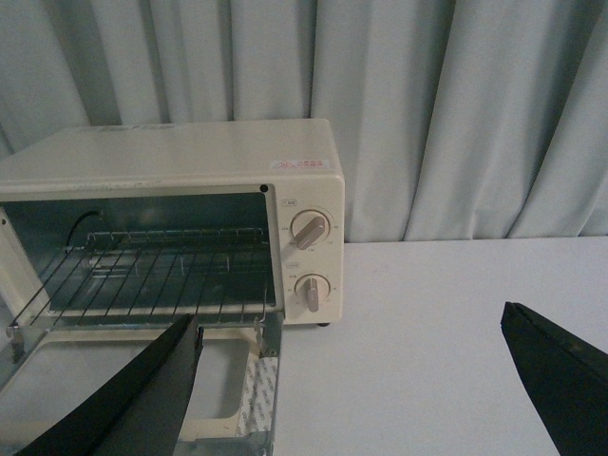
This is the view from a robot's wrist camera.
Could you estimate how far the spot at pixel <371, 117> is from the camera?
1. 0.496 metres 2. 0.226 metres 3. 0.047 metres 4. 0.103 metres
1.
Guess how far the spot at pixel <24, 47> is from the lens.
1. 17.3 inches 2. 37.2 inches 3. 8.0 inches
1.
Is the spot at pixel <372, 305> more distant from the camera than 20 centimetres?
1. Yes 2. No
1.
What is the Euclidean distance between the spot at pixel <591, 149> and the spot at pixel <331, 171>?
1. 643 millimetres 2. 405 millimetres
2.
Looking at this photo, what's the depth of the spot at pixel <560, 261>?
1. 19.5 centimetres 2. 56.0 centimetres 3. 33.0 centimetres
2.
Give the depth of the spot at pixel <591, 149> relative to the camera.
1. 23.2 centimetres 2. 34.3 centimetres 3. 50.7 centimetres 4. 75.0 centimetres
3.
